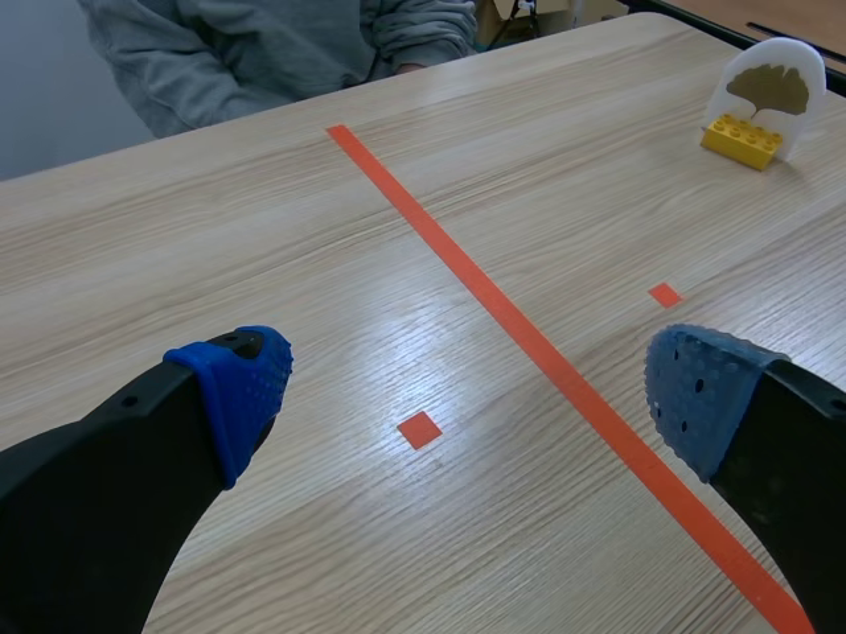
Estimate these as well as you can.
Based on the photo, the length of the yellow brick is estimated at 67mm.
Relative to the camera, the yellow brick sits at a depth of 495mm.
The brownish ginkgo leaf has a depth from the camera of 479mm.
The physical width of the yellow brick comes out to 42mm.
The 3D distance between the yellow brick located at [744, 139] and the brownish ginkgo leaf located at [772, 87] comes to 48mm.
